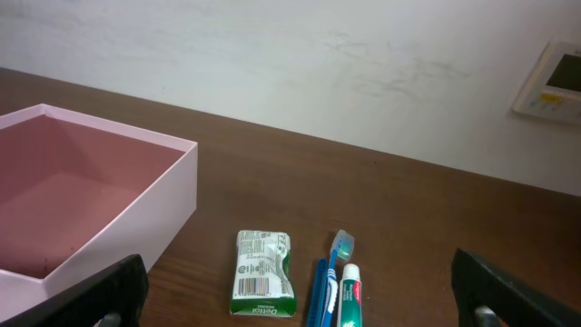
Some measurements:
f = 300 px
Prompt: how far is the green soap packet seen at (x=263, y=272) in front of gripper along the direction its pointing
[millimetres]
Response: 124 mm more.

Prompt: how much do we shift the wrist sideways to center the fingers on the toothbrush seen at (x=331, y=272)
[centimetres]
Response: That's 4.4 cm right.

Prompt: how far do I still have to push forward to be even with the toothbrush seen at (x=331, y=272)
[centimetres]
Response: I'd say 15.7 cm.

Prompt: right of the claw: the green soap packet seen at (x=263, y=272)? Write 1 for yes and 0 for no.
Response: 0

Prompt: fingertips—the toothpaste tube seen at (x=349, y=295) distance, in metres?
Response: 0.204 m away.

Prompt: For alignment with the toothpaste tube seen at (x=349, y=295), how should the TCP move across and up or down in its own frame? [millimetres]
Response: Move 56 mm right and 152 mm down.

